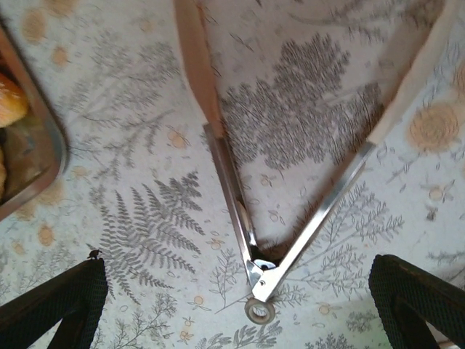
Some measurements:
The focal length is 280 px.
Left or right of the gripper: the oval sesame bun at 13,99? left
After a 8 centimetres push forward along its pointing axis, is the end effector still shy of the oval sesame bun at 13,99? yes
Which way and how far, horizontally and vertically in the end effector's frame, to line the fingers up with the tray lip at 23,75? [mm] left: 191 millimetres, then up: 40 millimetres
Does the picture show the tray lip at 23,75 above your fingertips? yes
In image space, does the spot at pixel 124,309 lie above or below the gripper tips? below
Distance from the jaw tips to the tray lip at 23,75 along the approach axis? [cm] 19.2 centimetres
